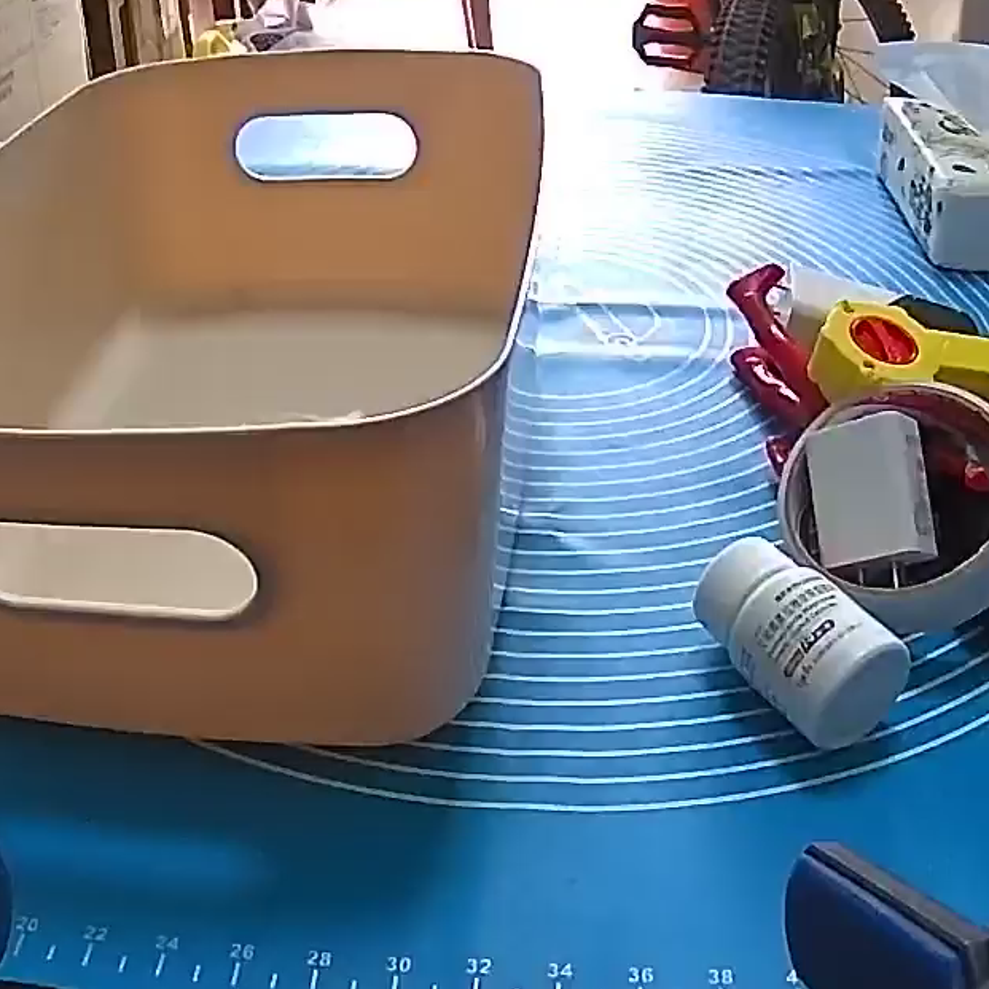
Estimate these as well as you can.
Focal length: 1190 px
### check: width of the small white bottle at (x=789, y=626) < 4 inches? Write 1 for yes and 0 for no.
1

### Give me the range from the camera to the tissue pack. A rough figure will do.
around 21 inches

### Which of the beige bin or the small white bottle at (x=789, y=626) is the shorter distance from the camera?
the beige bin

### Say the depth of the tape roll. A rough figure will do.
around 13 inches

